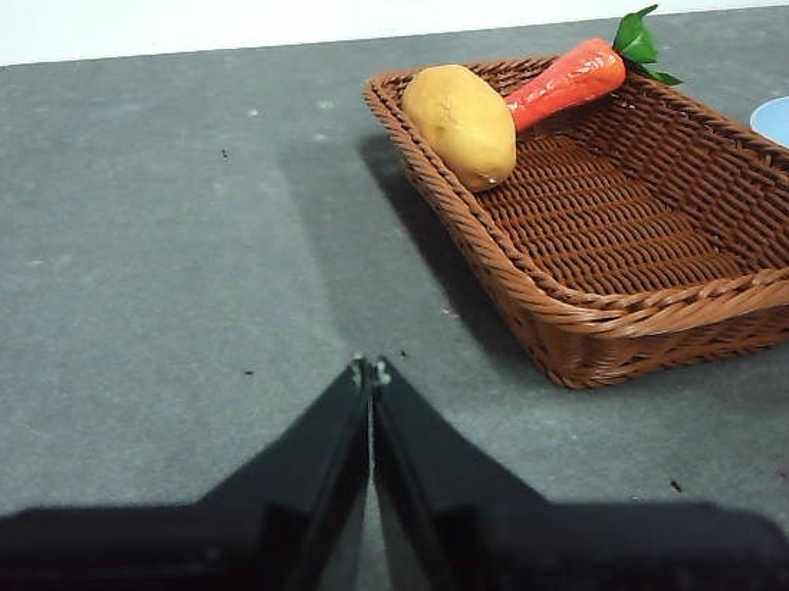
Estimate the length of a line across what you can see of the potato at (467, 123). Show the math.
Real size ~ 8.6 cm
Opposite edges: (421, 72), (510, 171)
Size in pixels = sqrt((510 - 421)**2 + (171 - 72)**2) = 133 px
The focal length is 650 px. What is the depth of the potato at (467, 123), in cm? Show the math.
Depth = focal length * real size / size in pixels = 650 * 8.6 / 133 = 42.0 cm
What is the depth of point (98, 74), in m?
0.639
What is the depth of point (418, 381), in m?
0.295
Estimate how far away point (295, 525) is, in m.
0.067
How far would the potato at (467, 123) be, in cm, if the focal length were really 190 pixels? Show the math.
Depth = focal length * real size / size in pixels = 190 * 8.6 / 133 = 12.3 cm
